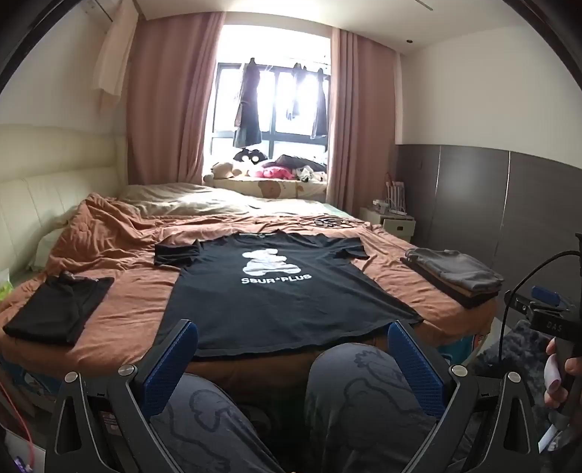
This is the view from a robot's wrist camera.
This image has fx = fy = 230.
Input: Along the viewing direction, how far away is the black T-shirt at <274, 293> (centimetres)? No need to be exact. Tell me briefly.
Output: Along the camera's viewing axis, the black T-shirt at <274, 293> is 55 cm out.
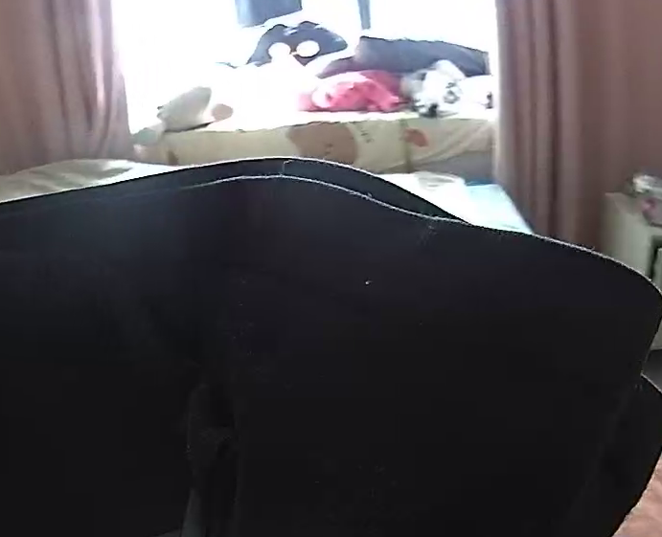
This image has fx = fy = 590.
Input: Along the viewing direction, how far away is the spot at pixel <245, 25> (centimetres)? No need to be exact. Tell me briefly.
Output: Along the camera's viewing axis, the spot at pixel <245, 25> is 208 cm out.
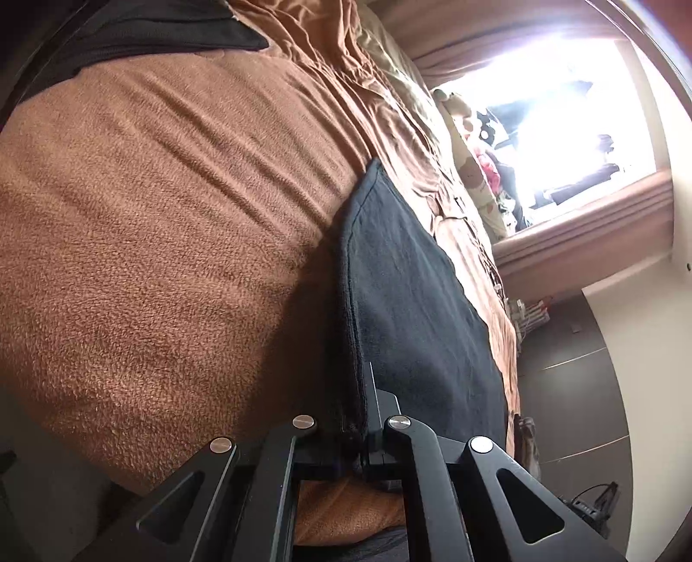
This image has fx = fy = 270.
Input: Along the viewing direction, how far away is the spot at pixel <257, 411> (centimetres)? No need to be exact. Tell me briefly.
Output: Along the camera's viewing axis, the spot at pixel <257, 411> is 10 cm out.
